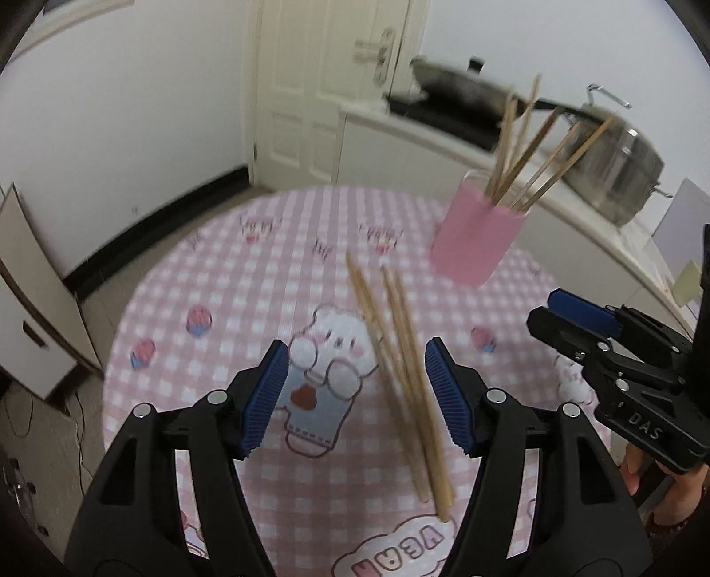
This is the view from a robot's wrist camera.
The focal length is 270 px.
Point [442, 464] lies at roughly 16.4 centimeters from the camera.
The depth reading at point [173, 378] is 17.4 centimeters.
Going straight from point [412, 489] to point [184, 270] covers 29.2 centimeters.
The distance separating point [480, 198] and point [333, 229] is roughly 17.4 centimeters.
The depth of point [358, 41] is 78.3 centimeters.
